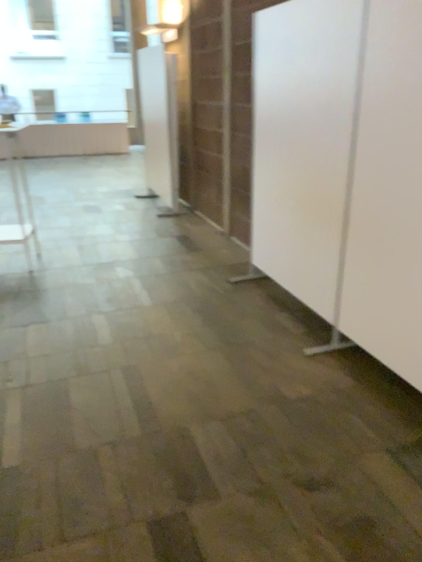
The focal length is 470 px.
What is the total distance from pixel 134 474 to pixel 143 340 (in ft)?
3.72

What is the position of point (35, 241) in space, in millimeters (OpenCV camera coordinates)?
(-1754, -376, 4703)

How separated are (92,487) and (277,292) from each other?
2100mm

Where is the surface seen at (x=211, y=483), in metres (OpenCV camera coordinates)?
(0.00, 0.82, 1.90)

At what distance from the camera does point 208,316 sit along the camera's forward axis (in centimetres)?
330

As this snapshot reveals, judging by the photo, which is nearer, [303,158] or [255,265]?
[303,158]

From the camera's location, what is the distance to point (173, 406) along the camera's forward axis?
236 cm

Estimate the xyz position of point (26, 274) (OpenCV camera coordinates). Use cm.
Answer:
(-158, -4, 403)

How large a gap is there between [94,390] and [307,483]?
3.88 feet

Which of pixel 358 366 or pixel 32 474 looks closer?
pixel 32 474

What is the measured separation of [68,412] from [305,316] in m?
1.66

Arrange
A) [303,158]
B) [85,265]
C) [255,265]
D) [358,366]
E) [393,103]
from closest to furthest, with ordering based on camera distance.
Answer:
[393,103] < [358,366] < [303,158] < [255,265] < [85,265]

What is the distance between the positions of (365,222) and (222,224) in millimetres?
2664

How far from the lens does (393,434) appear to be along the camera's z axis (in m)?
2.15

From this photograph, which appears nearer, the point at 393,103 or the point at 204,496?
the point at 204,496

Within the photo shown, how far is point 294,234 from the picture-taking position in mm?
3139

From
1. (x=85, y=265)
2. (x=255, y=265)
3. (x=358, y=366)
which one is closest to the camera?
(x=358, y=366)

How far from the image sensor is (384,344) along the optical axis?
239 centimetres

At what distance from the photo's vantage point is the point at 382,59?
2127 mm

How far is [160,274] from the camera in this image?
4043 millimetres

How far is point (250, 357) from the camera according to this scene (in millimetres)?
2783

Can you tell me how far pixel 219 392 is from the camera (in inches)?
97.0

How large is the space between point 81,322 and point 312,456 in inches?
72.6
